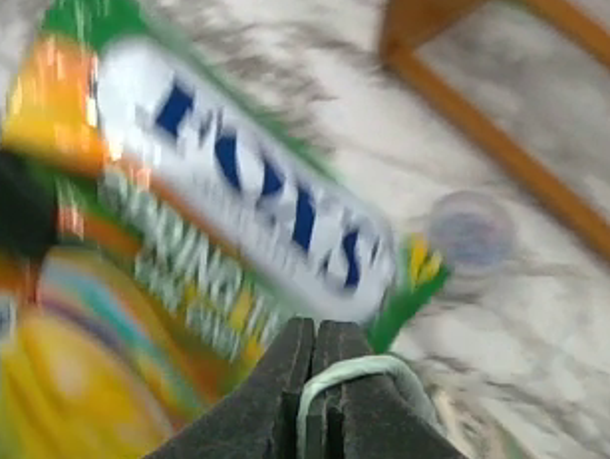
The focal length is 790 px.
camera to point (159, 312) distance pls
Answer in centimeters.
18.0 centimeters.
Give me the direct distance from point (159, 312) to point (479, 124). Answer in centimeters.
43.9 centimeters.
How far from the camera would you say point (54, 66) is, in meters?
0.175 meters.
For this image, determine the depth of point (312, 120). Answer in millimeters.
600 millimeters.
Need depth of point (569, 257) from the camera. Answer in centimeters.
55.1 centimeters.
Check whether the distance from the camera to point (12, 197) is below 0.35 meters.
Yes.
